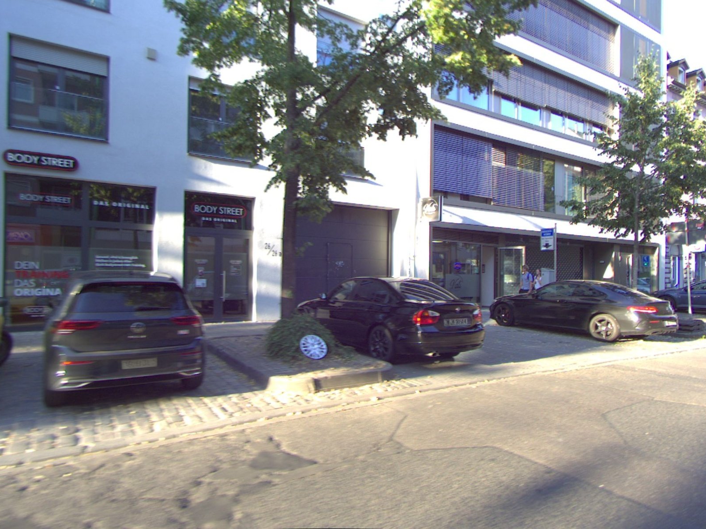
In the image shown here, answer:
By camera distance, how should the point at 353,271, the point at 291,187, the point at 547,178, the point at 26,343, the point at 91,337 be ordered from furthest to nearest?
the point at 547,178 > the point at 353,271 > the point at 26,343 > the point at 291,187 > the point at 91,337

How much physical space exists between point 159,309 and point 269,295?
298 inches

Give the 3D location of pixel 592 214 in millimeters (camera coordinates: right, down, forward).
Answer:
(7839, -1569, 14643)

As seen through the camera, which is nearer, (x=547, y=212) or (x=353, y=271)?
(x=353, y=271)

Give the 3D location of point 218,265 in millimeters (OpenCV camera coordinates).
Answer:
(-3693, 26, 11728)

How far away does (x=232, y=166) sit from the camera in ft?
38.6

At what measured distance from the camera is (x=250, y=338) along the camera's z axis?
8.35m

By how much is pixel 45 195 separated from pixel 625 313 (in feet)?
44.4

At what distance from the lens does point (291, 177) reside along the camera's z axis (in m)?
7.26

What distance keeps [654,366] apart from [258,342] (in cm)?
676

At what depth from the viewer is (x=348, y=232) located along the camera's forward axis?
570 inches

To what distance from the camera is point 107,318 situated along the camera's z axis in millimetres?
4482

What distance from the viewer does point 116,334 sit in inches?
179

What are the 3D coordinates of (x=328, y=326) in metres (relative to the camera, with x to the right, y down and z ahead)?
(-0.40, 0.97, 7.04)

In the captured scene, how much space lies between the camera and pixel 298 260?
1349 cm

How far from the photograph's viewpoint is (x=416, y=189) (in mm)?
15328

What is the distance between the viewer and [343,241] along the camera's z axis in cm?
1436

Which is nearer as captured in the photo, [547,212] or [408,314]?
[408,314]

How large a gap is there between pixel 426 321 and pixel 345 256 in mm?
7705

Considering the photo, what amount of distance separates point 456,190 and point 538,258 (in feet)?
39.1

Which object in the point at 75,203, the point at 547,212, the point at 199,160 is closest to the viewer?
the point at 75,203

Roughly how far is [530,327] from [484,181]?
23.6 feet

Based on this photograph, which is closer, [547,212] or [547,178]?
[547,212]
